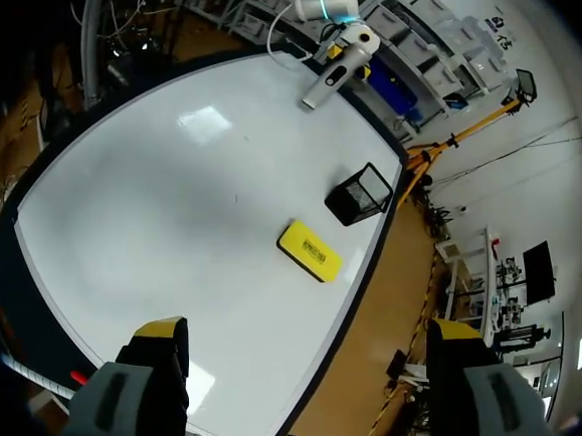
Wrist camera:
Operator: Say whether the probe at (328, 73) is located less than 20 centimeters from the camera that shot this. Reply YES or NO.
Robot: NO.
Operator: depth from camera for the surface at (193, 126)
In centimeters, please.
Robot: I'd estimate 33 centimeters.
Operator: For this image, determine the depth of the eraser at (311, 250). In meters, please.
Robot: I'd say 0.33 meters.
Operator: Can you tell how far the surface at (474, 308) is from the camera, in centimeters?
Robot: Around 254 centimeters.
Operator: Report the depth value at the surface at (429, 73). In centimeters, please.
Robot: I'd estimate 105 centimeters.
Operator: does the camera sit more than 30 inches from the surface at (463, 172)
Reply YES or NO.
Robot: YES.
